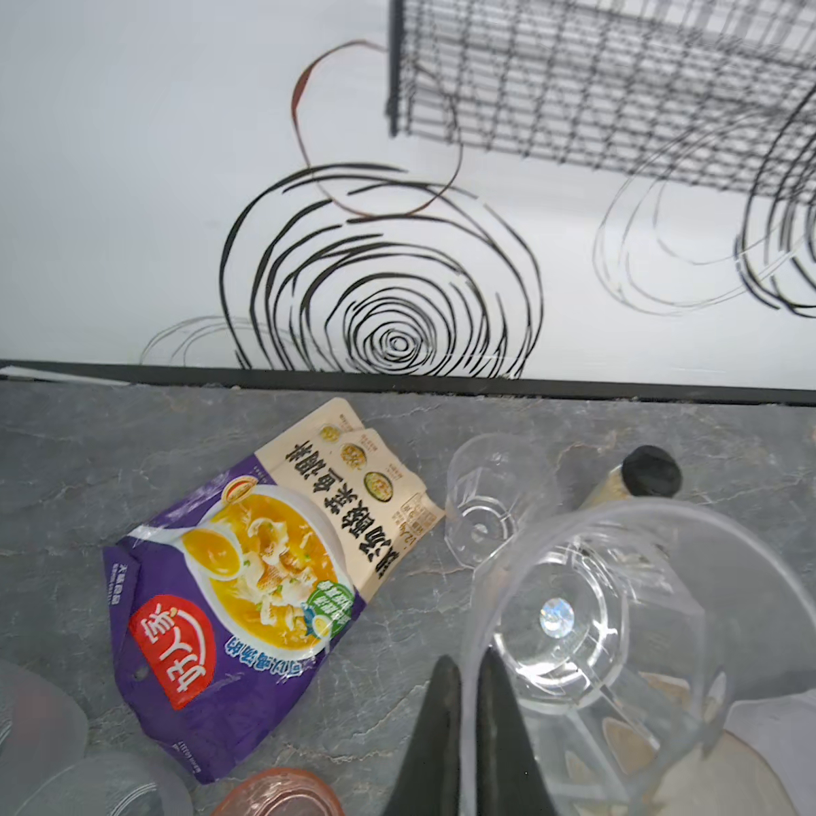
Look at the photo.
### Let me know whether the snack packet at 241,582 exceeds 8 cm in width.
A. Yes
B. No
A

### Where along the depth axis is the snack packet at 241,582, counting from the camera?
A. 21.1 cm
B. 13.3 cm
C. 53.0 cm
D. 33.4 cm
D

